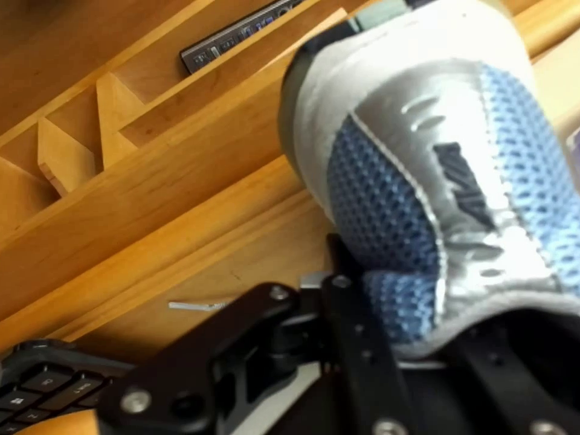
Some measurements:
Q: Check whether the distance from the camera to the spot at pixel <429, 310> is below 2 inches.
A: no
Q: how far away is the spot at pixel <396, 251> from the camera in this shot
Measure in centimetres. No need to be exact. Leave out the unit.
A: 11
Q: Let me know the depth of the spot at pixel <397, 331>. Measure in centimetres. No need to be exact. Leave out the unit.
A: 10
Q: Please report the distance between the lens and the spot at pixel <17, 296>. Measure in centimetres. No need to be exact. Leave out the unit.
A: 26
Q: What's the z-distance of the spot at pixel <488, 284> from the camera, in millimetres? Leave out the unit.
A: 100
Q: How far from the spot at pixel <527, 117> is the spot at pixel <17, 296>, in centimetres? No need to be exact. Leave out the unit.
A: 28
